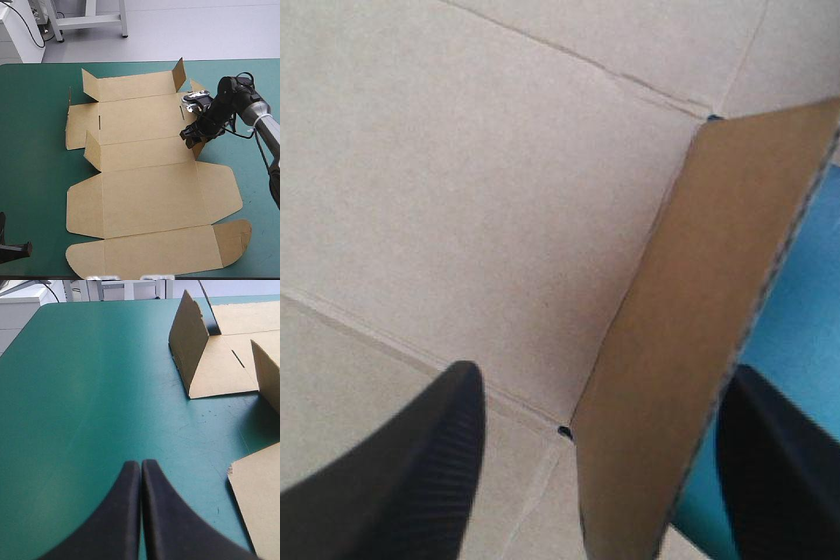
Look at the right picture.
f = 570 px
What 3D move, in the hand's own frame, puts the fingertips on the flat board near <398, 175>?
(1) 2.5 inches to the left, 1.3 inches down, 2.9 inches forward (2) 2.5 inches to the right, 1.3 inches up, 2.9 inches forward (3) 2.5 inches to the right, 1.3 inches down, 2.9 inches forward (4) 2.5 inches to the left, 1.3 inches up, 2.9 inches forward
(4)
